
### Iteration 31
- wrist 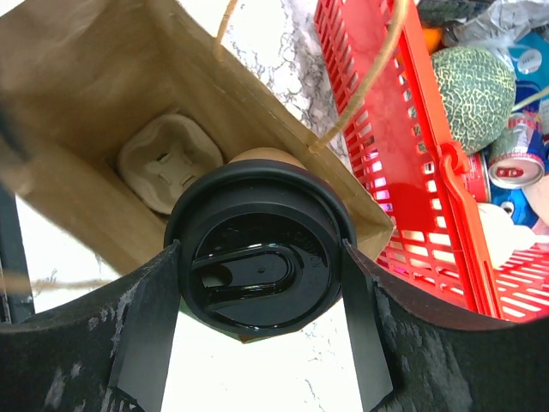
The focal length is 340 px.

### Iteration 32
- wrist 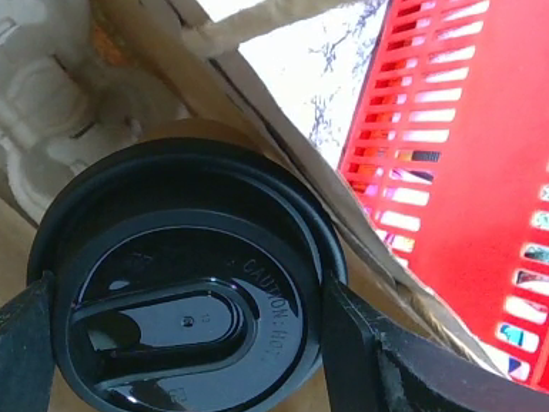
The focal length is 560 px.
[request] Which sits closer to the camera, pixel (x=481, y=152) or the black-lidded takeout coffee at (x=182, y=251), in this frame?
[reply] The black-lidded takeout coffee at (x=182, y=251).
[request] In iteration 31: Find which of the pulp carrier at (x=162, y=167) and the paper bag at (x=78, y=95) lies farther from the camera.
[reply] The pulp carrier.
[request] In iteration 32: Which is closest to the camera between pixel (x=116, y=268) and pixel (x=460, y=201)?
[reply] Pixel (x=116, y=268).
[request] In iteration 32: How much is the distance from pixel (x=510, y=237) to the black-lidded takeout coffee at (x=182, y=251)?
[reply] 251mm.
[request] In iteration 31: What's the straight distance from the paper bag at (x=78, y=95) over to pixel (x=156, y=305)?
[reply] 215mm.
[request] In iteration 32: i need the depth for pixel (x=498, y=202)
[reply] 345mm.
